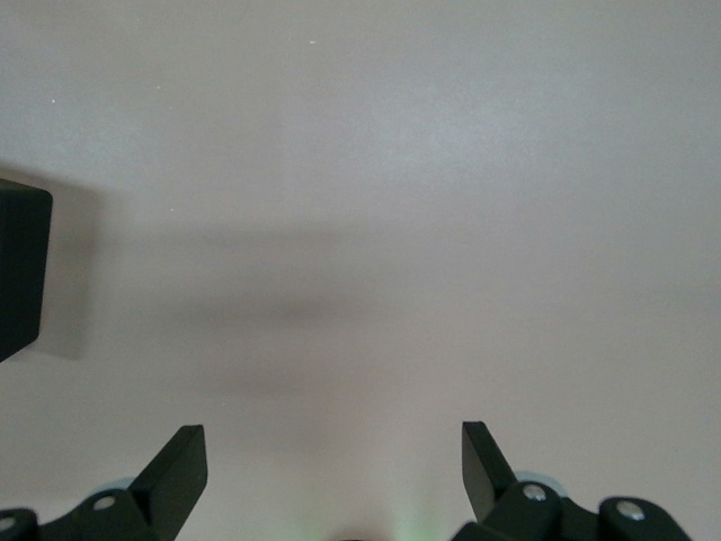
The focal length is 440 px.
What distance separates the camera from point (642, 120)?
544 millimetres

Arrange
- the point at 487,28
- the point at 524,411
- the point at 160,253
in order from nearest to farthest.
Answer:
1. the point at 487,28
2. the point at 160,253
3. the point at 524,411

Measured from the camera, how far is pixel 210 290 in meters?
0.61

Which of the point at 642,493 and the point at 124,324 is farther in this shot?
the point at 642,493

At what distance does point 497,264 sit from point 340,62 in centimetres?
33.0

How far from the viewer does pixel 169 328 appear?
0.62 meters

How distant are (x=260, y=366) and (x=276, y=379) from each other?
2.9cm

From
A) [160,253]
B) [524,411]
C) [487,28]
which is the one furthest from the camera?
[524,411]

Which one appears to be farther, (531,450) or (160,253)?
(531,450)

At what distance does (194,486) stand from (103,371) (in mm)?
601

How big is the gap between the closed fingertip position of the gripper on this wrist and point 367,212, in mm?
438

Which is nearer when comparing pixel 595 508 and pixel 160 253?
pixel 160 253

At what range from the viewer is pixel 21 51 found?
543 mm

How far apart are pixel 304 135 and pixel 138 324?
35.7 cm

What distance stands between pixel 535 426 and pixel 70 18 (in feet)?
2.72

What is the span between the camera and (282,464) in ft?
2.17

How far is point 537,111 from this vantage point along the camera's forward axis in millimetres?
545

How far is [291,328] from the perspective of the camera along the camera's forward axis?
61.7 cm

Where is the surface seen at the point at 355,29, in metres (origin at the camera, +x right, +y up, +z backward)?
(-0.010, 0.296, -0.530)

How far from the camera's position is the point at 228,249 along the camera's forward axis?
59.5cm

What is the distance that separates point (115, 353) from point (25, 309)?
12.6 centimetres

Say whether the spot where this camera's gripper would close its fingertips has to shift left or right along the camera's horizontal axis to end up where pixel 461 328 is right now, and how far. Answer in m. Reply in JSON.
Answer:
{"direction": "right", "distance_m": 0.148}

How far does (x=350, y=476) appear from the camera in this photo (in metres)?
0.67

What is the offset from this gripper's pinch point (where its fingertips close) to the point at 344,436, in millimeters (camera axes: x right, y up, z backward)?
(-18, -186, -488)

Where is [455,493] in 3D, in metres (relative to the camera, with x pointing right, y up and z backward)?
(0.143, -0.342, -0.670)

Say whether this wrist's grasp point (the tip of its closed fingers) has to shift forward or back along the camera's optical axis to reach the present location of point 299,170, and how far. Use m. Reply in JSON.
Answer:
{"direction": "forward", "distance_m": 0.405}

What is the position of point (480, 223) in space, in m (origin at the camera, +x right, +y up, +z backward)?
(0.155, 0.064, -0.578)
